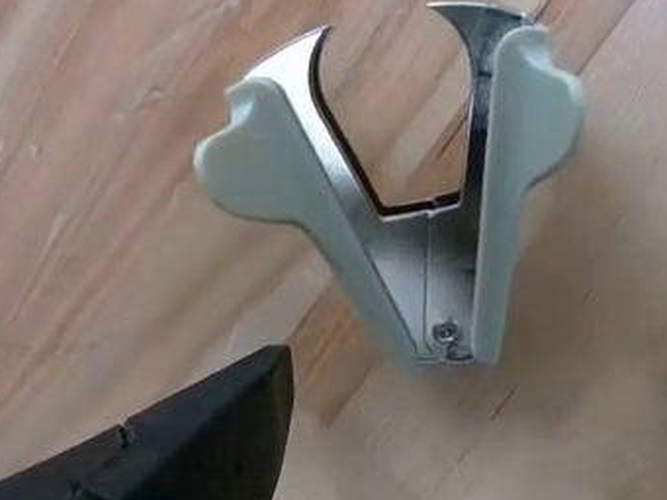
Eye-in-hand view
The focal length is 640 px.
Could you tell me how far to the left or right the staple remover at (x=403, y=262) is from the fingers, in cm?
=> 1.4 centimetres to the left
